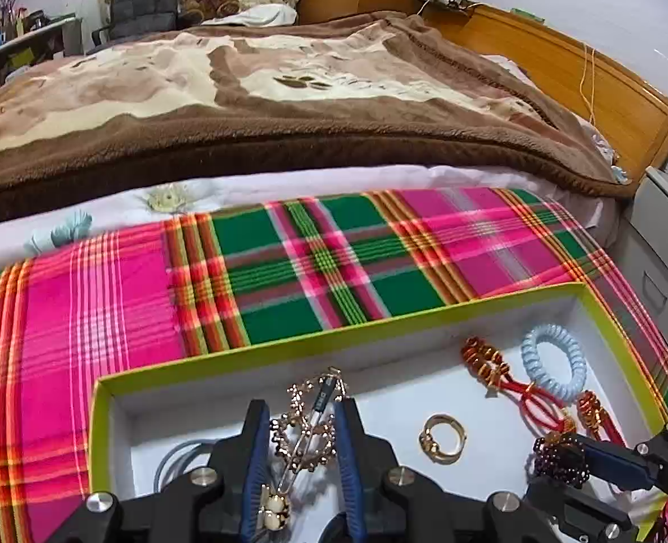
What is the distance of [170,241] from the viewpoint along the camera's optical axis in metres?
0.193

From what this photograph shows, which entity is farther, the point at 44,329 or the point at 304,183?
the point at 304,183

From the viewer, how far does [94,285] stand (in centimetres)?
16.2

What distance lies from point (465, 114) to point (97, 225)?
2.137 ft

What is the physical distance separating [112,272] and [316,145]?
25.7 cm

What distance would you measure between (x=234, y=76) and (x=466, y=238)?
2.322 feet

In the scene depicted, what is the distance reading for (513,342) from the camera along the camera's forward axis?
182mm

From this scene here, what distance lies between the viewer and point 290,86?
0.654m

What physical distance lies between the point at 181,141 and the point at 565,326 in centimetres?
37.0

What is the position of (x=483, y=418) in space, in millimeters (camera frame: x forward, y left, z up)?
(148, -75, -68)

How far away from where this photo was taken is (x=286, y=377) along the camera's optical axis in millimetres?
136

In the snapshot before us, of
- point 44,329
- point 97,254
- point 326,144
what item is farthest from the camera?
point 326,144

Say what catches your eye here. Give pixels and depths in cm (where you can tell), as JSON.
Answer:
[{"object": "rose-gold beaded hair clip", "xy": [308, 430], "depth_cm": 12.1}, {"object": "brown blanket", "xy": [221, 101], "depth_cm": 51.2}, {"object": "wooden headboard", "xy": [589, 78]}]

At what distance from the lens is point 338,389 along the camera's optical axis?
5.38 inches

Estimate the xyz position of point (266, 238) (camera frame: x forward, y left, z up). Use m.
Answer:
(0.207, 0.040, 0.021)

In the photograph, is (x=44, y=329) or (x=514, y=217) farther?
(x=514, y=217)

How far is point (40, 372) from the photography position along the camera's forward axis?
0.398 feet

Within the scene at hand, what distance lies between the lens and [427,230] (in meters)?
0.242
